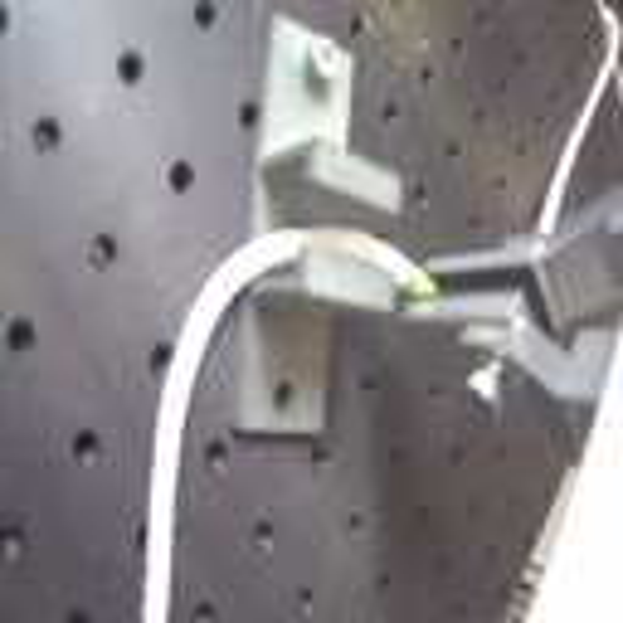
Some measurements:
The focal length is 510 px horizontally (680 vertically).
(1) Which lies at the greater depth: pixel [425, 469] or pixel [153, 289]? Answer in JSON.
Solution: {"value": "pixel [425, 469]"}
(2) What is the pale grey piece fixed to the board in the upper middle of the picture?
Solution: It is a bracket with two prongs sticking out.
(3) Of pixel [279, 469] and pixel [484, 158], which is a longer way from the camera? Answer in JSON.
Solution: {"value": "pixel [484, 158]"}
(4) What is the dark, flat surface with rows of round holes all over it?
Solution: A perforated mounting board
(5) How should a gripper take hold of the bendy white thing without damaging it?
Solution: Grip it gently, without kinking it
